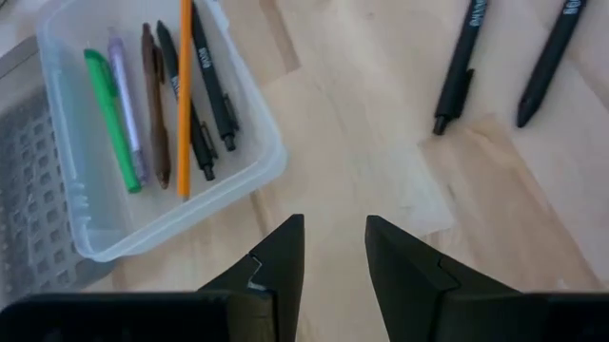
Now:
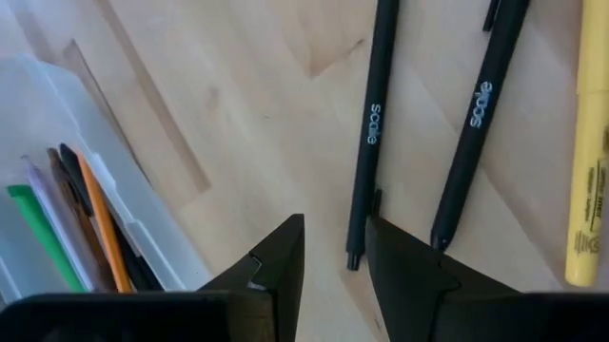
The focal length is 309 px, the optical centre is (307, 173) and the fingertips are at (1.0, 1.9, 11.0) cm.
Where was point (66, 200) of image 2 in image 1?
[144, 68]
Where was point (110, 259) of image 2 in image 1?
[178, 126]
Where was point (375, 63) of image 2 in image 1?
out of view
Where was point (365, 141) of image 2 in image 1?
[468, 23]
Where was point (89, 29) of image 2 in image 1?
out of view
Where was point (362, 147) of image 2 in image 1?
[464, 27]
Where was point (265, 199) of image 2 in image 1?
[356, 77]
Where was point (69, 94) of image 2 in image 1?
out of view
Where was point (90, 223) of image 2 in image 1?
[159, 89]
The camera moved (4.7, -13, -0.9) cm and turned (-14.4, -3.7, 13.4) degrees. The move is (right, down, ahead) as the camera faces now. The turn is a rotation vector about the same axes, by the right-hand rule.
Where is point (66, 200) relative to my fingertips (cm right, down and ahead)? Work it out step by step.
In image 1: (144, 68)
Lens distortion: small
Without the rotation = (144, 68) rotated by (14.4, 3.7, -13.4) degrees = (122, 22)
Shift in y = 22 - 200 = -178 px
Pixels from centre = 22 - 173 = -151 px
Depth = (focal length × move down - pixels from centre × move ahead) / shift = (309 × (-13) - (-151) × (-0.9)) / (-178) = (-4017 - 135.9) / (-178) = -4152.9 / (-178) = 23.3 cm
Right of the camera ≈ -18.4 cm
Down from the camera ≈ 2.1 cm
From the fingertips = (right, down, depth) - fingertips = (-18.4, 2.1, 23.3) - (1.0, 1.9, 11.0) = (-19.4, 0.2, 12.3) cm
Between the fingers? no
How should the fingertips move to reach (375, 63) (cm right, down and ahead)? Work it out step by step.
In image 1: out of view, so can't triangulate
Depth ≈ 14.6 cm
Right of the camera = (x - centre x) × depth / focal length = (375 - 307) × 14.6 / 309 = 3.2 cm
Down from the camera = (y - centre y) × depth / focal length = (63 - 173) × 14.6 / 309 = -5.2 cm
From the fingertips = (right, down, depth) - fingertips = (3.2, -5.2, 14.6) - (1.0, 1.9, 11.0) = (2.2, -7.1, 3.6) cm
Between the fingers? no
